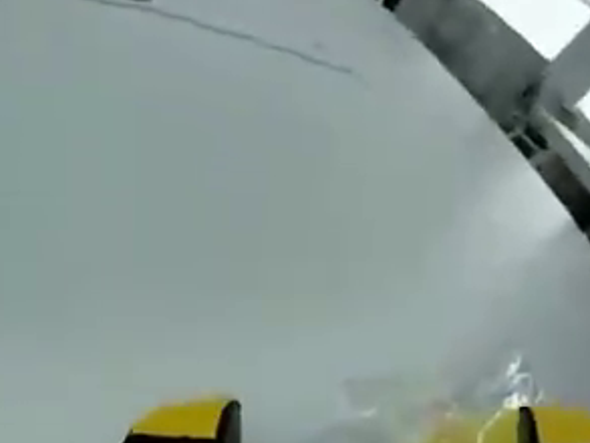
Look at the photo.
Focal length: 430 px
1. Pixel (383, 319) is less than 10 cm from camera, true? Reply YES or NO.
NO
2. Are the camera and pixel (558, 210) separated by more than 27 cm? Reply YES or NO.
YES
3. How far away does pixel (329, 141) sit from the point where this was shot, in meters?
Looks like 0.316 m.
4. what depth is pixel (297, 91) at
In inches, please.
Estimated at 13.6 in.
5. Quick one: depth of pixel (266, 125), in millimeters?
Looks like 284 mm.
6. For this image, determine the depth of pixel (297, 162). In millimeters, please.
I'd estimate 274 mm.
